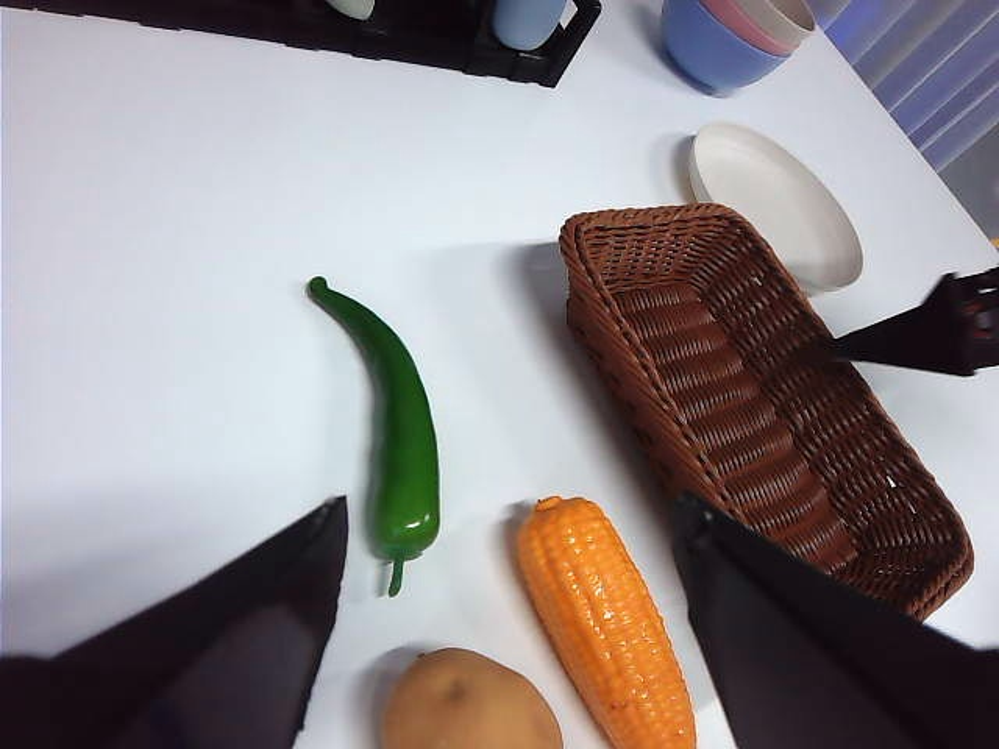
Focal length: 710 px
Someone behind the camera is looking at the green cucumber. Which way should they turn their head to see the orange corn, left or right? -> right
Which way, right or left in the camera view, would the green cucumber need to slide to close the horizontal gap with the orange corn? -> right
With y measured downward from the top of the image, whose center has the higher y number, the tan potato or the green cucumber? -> the tan potato
